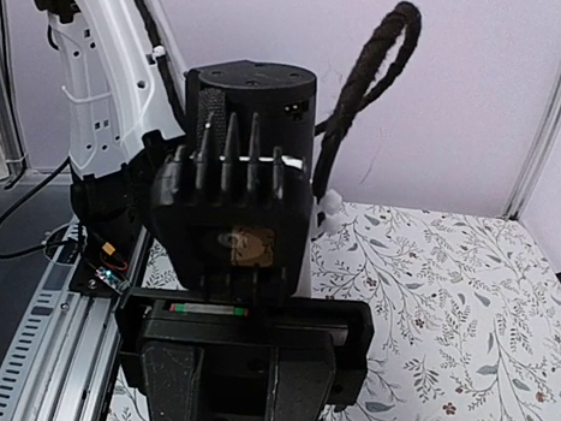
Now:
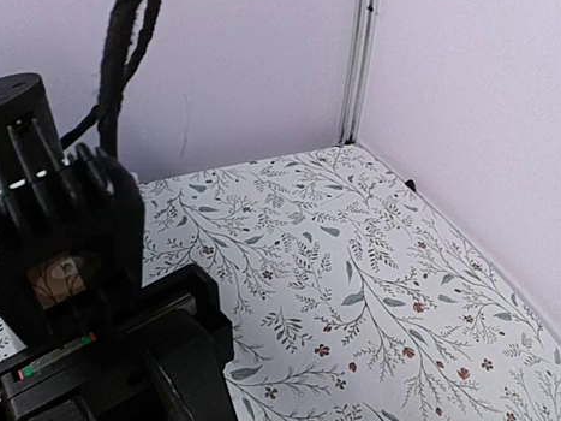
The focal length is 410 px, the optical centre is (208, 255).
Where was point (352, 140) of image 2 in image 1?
[516, 217]
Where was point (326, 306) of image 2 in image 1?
[463, 368]
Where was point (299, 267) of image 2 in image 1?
[448, 325]
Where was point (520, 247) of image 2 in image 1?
out of view
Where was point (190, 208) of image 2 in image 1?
[362, 237]
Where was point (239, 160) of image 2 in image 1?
[413, 205]
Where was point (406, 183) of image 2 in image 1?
[557, 274]
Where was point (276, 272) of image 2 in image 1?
[428, 323]
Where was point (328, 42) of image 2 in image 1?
[521, 116]
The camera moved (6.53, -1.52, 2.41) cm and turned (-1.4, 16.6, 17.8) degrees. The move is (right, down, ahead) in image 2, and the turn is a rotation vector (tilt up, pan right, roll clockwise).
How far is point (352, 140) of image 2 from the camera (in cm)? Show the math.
In image 1: (516, 217)
Lens distortion: too large to triangulate
Depth ≈ 82.6 cm
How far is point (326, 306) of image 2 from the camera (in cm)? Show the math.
In image 1: (463, 368)
Lens distortion: too large to triangulate
Depth ≈ 48.1 cm
